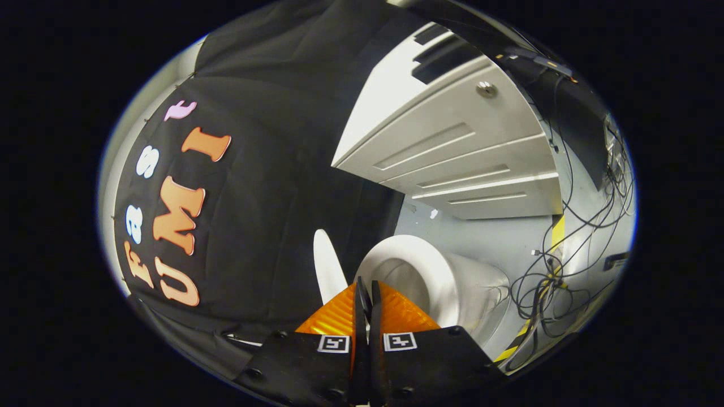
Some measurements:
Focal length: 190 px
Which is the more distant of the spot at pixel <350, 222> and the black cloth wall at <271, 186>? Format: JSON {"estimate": "spot at pixel <350, 222>"}
